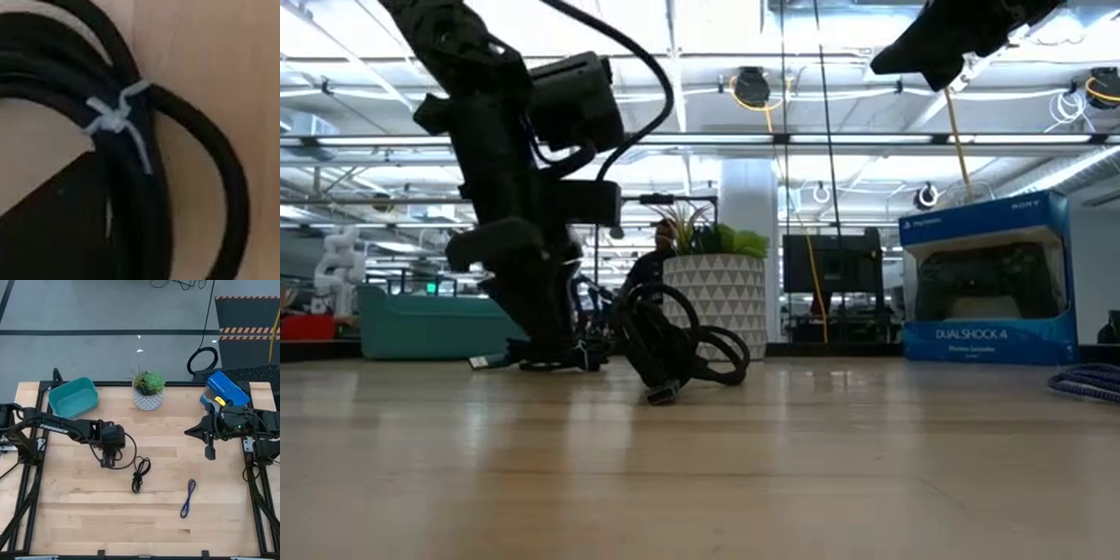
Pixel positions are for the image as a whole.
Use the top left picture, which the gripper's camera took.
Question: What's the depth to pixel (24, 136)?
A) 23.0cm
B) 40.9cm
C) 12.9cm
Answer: C)

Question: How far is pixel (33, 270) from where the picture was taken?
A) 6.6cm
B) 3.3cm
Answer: A)

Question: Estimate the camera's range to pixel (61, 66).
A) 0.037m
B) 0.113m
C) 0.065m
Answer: B)

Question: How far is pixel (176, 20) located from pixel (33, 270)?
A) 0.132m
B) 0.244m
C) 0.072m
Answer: C)

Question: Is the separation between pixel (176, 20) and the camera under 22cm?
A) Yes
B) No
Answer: A)

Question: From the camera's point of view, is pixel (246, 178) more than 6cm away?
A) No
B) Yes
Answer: B)

